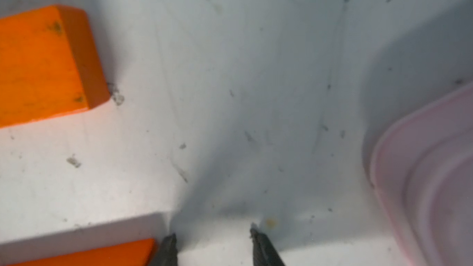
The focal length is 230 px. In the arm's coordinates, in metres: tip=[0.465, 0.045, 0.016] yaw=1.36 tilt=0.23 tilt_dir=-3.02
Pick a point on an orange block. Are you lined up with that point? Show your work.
Orange block: at (10, 71)
Where the gripper would land: (209, 244)
Offset right in the picture ≈ -0.058 m
Offset up in the picture ≈ 0.065 m
Picture right, in the arm's axes = (cos(yaw), sin(yaw)) = (cos(1.36), sin(1.36)) = (0.209, 0.978)
Picture up, in the arm's axes = (-sin(yaw), cos(yaw)) = (-0.978, 0.209)
Move = offset right × picture right + offset up × picture up = -0.058 × (0.209, 0.978) + 0.065 × (-0.978, 0.209) = (-0.076, -0.043) m
New position = tip + move = (0.465, 0.045) + (-0.076, -0.043) = (0.389, 0.002) m
Length of the move = √((-0.076)² + (-0.043)²) = 0.087 m
Lined up (within 0.02 m)? 0.087 ≥ 0.02, so no
